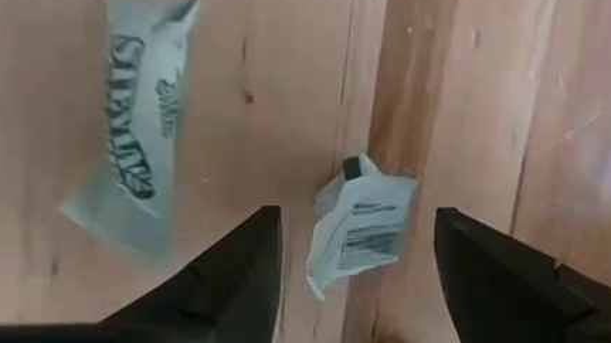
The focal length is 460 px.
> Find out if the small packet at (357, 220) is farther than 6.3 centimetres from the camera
yes
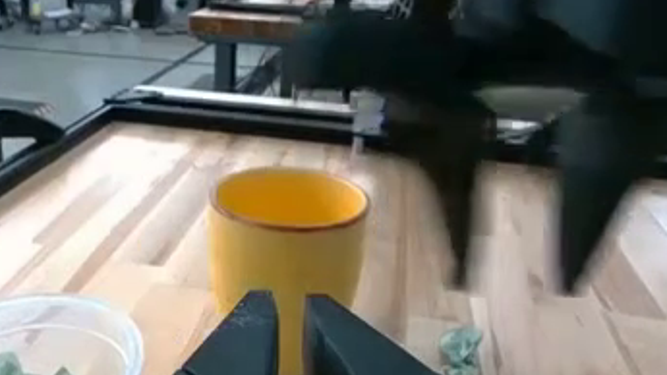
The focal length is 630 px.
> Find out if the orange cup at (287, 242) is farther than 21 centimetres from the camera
yes
